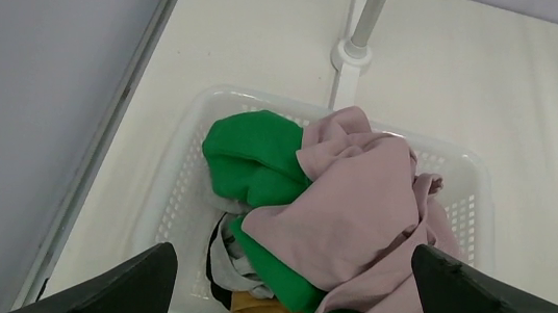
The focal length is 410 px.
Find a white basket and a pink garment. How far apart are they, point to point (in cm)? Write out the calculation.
White basket: pixel (175, 216), depth ≈ 41.3 cm
Pink garment: pixel (349, 234), depth ≈ 34.2 cm
Gap across the image ≈ 16.9 cm
Depth gap = 41.3 − 34.2 = 7.1 cm
Total distance = √(gap across the image² + depth gap²) = √(16.9² + 7.1²) = 18.3 cm
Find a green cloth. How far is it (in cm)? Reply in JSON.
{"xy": [250, 147], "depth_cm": 39.4}
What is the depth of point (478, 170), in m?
0.469
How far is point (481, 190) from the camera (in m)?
0.461
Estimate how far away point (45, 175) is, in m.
0.477
